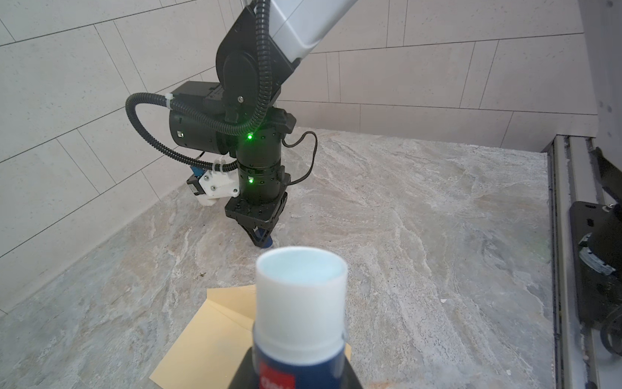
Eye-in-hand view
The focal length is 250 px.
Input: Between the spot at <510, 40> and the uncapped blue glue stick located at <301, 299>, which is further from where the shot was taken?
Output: spot at <510, 40>
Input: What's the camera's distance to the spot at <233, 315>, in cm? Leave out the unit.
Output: 33.1
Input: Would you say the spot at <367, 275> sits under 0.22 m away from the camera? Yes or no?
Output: no
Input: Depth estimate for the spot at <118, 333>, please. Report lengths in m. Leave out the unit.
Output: 0.328
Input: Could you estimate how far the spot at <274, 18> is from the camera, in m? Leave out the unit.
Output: 0.204
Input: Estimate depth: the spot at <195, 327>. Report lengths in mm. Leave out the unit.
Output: 322
